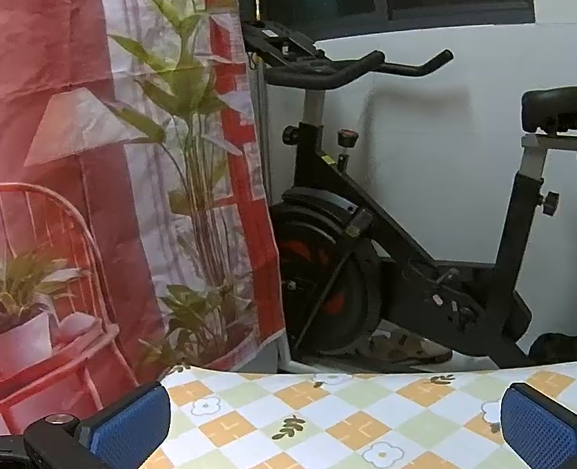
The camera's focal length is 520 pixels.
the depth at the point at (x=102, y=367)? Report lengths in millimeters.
It's roughly 979 millimeters from the lens.

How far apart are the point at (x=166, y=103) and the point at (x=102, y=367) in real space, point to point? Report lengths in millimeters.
559 millimeters

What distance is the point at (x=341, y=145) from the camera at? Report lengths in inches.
Estimated at 50.3 inches.

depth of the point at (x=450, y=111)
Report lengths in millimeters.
Approximately 1352 millimeters.

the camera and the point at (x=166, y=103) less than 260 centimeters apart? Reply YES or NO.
YES

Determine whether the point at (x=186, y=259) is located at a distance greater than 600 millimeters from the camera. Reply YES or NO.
YES

